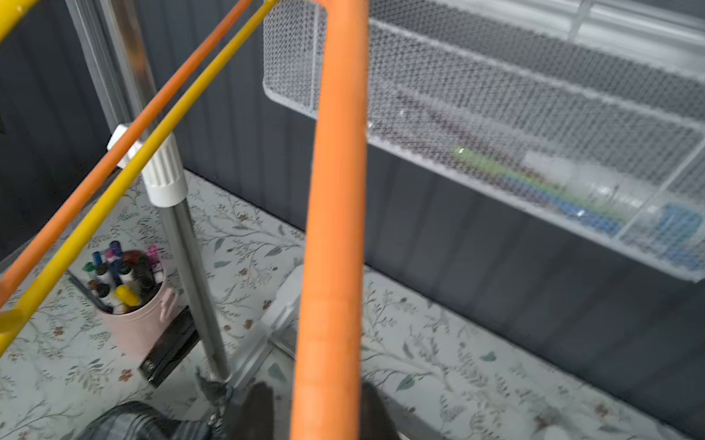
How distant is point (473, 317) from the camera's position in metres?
0.661

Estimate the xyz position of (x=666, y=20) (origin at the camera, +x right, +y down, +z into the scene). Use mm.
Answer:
(231, -139, 305)

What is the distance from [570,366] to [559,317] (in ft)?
0.315

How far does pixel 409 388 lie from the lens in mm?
587

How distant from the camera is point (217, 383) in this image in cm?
45.5

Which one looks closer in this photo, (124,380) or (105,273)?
(105,273)

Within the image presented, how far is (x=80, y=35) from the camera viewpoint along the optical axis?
2.018 feet

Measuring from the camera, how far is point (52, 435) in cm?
49.2

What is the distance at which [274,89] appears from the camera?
385 mm

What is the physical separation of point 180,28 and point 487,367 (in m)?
0.648

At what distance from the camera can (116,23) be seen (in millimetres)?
185

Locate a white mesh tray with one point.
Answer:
[568, 126]

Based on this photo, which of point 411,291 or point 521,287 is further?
point 411,291

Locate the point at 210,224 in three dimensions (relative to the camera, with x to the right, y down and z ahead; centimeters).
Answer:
(-26.0, 0.6, 71.1)

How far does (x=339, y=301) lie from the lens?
64 mm

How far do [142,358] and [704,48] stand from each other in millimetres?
662

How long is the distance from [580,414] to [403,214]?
1.123ft

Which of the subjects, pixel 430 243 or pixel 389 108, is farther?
pixel 430 243
